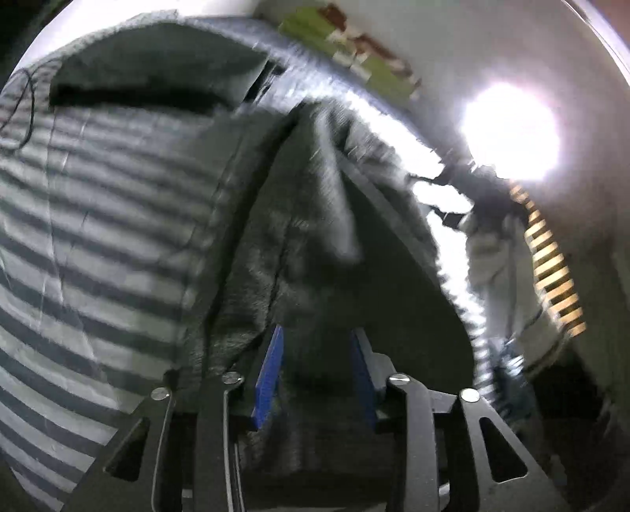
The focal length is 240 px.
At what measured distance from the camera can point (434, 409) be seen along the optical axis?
0.203ft

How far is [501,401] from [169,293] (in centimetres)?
56.6

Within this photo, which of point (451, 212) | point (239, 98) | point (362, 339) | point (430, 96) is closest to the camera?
point (362, 339)

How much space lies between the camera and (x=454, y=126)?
3.867ft

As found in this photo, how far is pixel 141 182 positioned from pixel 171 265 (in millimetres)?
80

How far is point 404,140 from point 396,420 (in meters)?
0.761

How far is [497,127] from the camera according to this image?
578 mm

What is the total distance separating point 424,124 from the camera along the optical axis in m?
1.199

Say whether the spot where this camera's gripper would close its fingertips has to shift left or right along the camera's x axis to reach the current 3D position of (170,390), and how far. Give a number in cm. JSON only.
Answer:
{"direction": "left", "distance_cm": 5.2}

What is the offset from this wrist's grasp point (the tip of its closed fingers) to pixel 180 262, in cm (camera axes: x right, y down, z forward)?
(-9.3, -3.8, 1.8)

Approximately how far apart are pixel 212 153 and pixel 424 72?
58.61 inches

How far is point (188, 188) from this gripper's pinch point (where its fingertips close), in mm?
153

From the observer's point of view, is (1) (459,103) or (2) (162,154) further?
(1) (459,103)

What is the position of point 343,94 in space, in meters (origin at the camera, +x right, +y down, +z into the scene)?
(0.074, -0.481, 0.547)

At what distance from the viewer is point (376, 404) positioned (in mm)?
68

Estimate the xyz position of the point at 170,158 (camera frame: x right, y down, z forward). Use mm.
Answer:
(-132, -99, 174)

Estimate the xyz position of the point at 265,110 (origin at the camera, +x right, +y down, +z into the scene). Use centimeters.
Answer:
(-7.2, -22.2, 28.6)

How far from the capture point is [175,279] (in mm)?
142

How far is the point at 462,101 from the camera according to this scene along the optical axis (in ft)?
3.550

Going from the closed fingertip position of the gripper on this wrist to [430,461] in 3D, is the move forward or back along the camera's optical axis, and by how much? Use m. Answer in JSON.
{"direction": "back", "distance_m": 0.092}

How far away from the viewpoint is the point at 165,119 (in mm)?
184

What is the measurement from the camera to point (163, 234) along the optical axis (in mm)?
149

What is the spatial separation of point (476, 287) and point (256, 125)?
1.137ft

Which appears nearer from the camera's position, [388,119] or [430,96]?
[388,119]

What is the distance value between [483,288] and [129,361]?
1.191ft

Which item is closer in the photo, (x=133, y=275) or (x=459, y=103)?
(x=133, y=275)

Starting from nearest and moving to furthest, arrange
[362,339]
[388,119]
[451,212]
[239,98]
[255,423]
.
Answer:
[255,423] → [362,339] → [239,98] → [451,212] → [388,119]
